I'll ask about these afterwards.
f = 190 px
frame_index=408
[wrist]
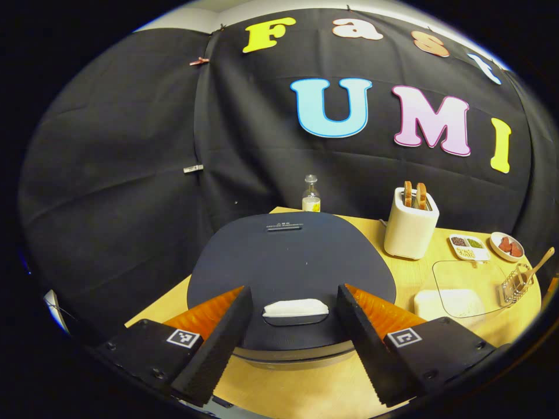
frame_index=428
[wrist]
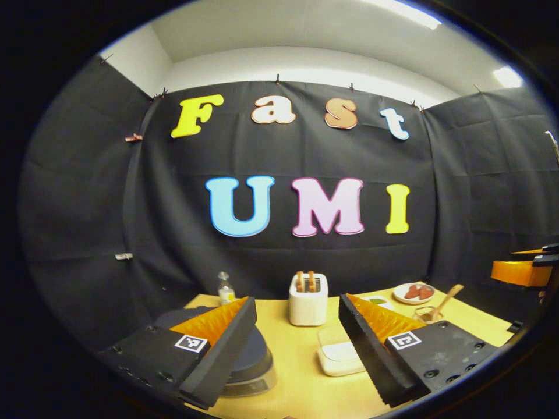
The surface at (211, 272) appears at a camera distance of 80.2 cm.
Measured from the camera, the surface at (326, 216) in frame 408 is 26.7 cm away.
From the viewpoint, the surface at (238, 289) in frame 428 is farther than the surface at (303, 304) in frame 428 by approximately 29.5 cm.
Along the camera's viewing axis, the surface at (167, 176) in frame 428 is 83.6 cm out.
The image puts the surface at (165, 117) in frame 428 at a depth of 87.5 cm.
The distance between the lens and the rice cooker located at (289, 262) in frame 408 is 19.1 cm.
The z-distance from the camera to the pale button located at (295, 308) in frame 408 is 13.4 cm.
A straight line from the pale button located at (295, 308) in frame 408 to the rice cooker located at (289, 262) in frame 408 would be 6.4 cm long.
